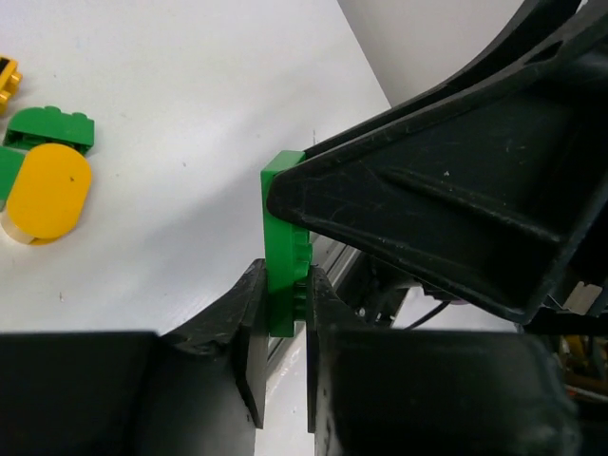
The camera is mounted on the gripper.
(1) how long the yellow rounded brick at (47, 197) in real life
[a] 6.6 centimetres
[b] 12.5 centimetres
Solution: [a] 6.6 centimetres
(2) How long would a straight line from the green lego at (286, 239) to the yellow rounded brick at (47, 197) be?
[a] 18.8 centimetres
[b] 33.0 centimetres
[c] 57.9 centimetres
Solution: [a] 18.8 centimetres
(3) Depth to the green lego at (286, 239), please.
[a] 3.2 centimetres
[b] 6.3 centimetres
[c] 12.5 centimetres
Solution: [c] 12.5 centimetres
